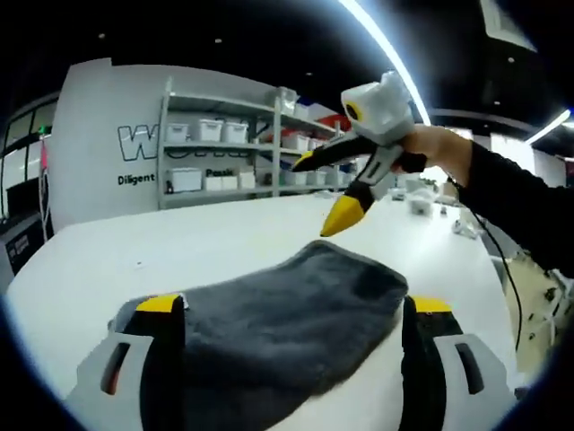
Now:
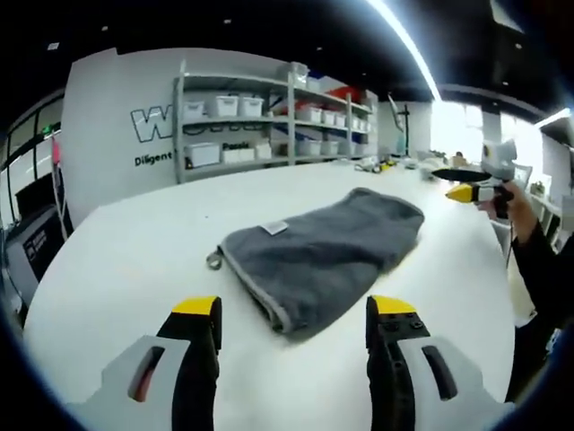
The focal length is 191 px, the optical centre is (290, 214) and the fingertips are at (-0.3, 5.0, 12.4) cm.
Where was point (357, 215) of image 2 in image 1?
[305, 287]
